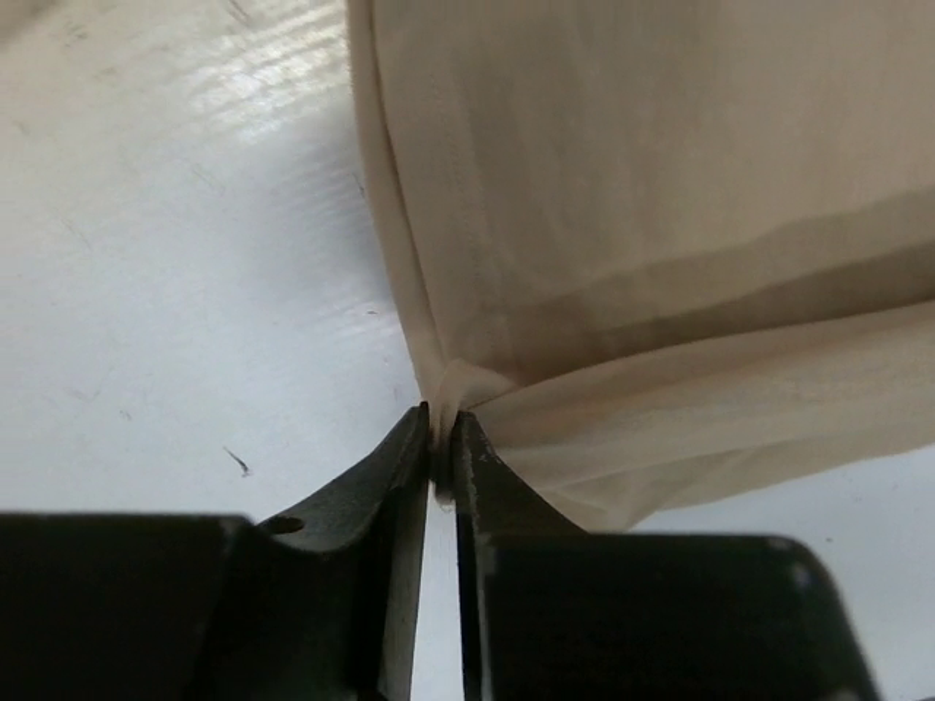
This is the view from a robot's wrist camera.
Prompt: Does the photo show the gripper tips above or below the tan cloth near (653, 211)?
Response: below

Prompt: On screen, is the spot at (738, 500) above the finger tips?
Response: no

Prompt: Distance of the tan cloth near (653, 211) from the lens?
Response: 164mm

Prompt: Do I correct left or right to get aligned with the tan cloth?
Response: right

